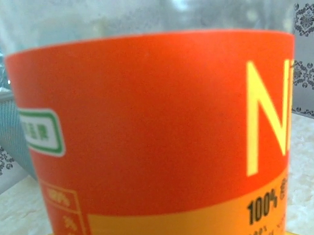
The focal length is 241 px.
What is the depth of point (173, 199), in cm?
4.5
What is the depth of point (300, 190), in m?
0.463
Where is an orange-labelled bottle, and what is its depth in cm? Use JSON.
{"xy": [160, 152], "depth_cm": 4.3}
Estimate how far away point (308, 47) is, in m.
0.584
